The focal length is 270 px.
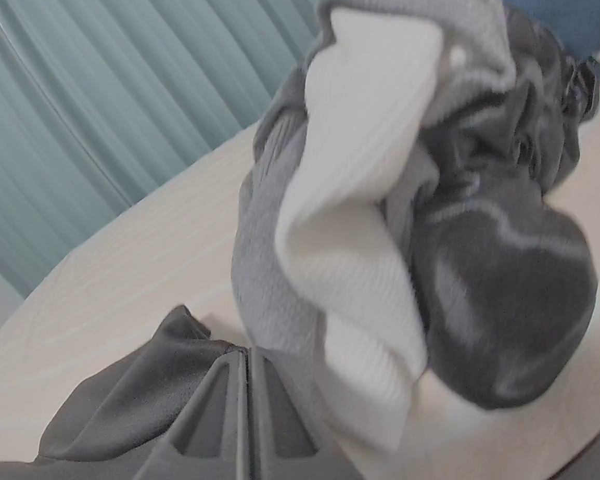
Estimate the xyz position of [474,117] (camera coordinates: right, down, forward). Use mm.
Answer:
(58, -37, 76)

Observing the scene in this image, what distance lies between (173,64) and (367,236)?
1372 mm

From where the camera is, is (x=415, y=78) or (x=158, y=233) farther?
(x=158, y=233)

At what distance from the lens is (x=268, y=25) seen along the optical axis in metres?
1.04

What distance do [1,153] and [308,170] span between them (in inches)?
80.84

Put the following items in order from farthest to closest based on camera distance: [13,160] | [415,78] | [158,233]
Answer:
[13,160]
[158,233]
[415,78]

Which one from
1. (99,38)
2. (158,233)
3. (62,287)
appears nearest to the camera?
(158,233)

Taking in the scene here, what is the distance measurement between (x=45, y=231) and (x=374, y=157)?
2051 millimetres

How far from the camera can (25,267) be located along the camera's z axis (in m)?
1.38

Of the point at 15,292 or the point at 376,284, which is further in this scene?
the point at 15,292

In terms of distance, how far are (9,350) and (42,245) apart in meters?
1.42

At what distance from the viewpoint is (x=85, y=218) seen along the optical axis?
4.214 ft

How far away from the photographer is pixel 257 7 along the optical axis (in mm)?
983

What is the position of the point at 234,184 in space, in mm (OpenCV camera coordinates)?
(-108, -93, 439)

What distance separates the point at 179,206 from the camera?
540 millimetres

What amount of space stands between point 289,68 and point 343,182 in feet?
4.45

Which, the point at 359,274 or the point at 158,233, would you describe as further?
the point at 158,233

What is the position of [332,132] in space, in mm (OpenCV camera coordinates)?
(10, -30, 73)

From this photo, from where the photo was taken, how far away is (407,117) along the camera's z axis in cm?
6.6

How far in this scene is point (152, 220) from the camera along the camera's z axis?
0.58 m

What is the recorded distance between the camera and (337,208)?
77 millimetres

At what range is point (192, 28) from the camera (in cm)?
95.5

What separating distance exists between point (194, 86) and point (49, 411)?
1.31 metres
